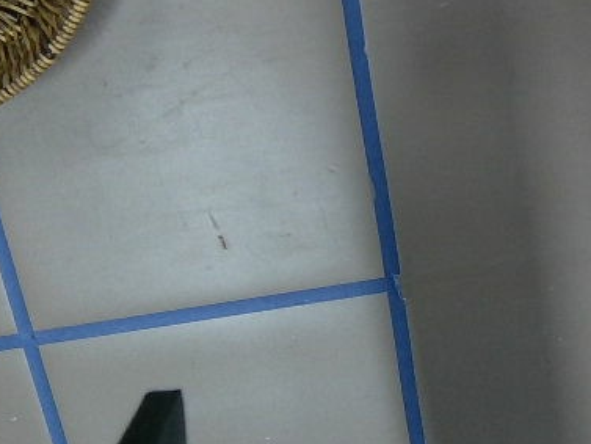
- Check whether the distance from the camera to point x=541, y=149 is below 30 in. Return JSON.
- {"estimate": true}
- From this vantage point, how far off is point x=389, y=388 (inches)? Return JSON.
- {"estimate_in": 19.3}
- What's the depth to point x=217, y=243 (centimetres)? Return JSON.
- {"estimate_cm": 46.3}
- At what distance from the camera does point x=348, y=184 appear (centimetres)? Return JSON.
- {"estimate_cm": 44.4}
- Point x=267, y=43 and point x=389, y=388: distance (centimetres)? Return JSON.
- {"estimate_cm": 23.8}
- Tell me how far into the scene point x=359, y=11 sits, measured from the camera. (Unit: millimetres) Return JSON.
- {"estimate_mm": 408}
